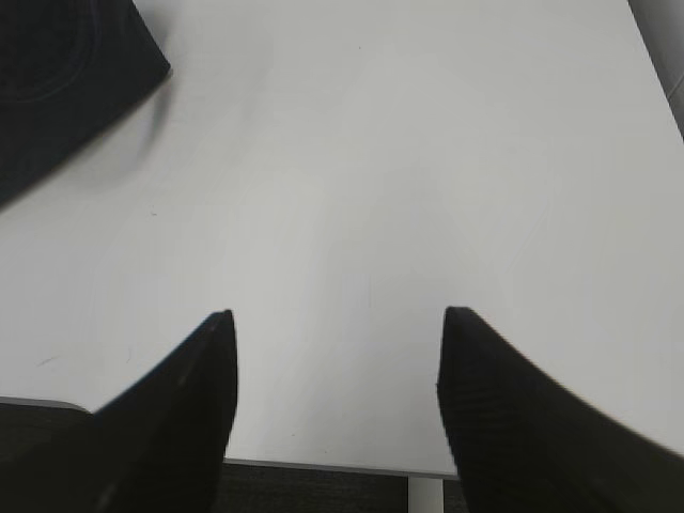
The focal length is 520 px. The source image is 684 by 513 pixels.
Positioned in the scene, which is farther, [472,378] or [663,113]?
[663,113]

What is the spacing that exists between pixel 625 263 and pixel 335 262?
21.7 centimetres

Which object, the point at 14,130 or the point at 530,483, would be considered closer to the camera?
the point at 530,483

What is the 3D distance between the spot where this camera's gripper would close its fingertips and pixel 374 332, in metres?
0.24

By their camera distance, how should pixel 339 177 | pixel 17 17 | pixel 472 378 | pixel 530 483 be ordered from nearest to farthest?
pixel 530 483, pixel 472 378, pixel 17 17, pixel 339 177

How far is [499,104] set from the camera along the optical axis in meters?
0.48

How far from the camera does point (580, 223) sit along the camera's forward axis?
0.41 meters

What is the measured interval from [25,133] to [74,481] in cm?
37.6

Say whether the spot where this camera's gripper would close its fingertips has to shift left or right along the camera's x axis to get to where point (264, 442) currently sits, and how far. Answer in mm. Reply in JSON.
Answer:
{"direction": "left", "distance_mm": 47}

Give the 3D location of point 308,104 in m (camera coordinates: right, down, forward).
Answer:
(-0.033, -0.120, 0.475)

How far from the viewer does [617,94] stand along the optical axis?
49.9 cm

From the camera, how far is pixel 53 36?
349 millimetres

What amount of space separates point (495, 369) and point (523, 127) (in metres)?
0.42

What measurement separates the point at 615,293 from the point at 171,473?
14.78 inches

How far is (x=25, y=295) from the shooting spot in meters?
0.36

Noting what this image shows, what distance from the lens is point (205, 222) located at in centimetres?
39.9

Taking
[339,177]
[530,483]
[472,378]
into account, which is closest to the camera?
[530,483]

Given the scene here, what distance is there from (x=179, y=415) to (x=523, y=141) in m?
0.43

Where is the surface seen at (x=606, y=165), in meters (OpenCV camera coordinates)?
(0.222, -0.061, 0.448)

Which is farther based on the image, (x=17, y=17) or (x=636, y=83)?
(x=636, y=83)

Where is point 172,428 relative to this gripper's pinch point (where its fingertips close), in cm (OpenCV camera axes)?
(-2.4, 0.2, -4.5)

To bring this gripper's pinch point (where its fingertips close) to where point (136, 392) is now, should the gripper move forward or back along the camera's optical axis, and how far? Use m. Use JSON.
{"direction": "back", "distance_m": 0.037}

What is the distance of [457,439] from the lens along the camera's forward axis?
0.11 m

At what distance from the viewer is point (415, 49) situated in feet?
1.72

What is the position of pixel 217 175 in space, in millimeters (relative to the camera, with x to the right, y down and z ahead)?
(-103, -50, 425)

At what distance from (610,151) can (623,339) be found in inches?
7.00

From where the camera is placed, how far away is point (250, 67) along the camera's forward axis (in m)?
0.50
